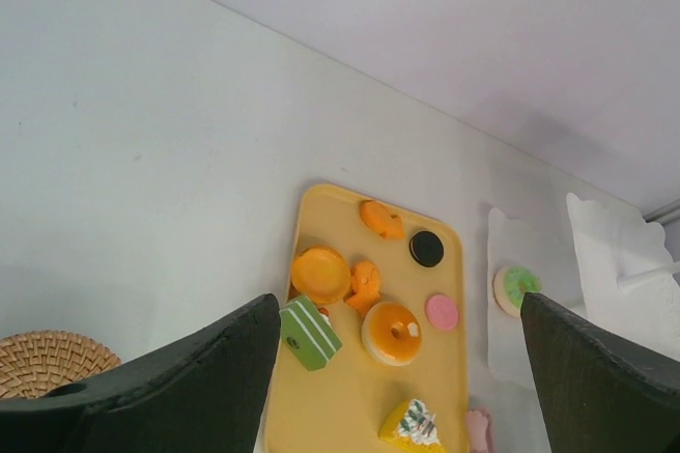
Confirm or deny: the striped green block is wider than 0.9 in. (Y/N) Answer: Y
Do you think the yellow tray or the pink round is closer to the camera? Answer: the yellow tray
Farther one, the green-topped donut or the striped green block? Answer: the green-topped donut
